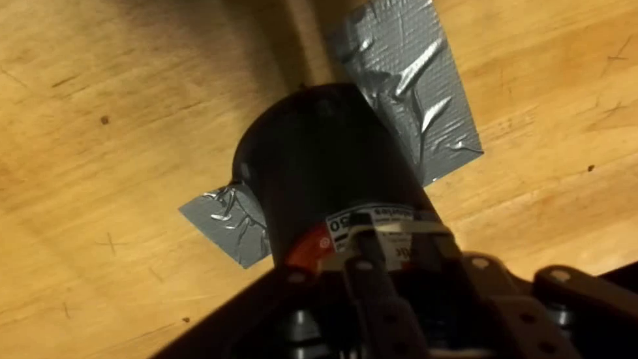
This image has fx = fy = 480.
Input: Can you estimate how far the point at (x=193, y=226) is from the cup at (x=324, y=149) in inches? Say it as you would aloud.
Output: four inches
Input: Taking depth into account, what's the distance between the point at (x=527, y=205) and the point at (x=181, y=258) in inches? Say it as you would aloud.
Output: nine inches
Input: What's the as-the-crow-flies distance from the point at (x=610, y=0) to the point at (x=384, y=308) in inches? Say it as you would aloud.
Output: nine inches
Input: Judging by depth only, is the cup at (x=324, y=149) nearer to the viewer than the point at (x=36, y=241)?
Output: yes
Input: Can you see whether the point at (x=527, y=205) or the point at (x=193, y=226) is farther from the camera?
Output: the point at (x=527, y=205)
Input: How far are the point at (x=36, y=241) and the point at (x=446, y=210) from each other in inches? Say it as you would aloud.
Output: ten inches
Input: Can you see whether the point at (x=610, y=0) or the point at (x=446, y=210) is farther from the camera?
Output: the point at (x=446, y=210)
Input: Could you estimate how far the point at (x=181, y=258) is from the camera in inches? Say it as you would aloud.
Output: twelve inches
